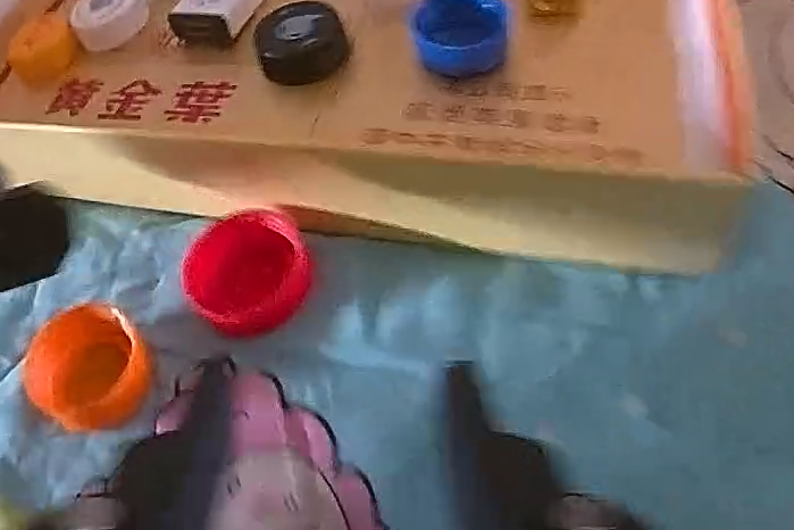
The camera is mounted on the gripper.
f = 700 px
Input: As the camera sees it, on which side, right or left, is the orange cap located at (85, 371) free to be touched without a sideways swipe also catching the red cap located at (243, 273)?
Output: left
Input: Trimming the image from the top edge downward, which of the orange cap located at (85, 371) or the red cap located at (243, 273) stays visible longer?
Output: the orange cap
